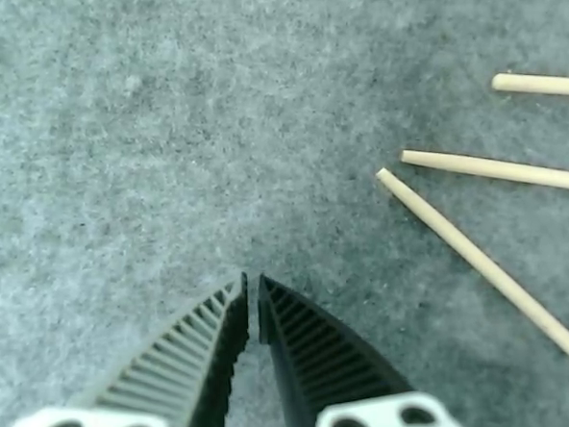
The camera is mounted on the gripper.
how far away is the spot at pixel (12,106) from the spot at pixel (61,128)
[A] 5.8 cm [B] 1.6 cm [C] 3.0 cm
[B] 1.6 cm
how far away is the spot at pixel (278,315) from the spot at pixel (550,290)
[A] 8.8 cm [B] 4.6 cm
[A] 8.8 cm
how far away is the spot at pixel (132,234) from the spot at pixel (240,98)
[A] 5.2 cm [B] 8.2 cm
[A] 5.2 cm
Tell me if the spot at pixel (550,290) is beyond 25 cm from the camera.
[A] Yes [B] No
[B] No
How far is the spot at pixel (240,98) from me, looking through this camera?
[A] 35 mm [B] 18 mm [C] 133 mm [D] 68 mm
[C] 133 mm
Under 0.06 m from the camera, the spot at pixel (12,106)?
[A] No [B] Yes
[A] No
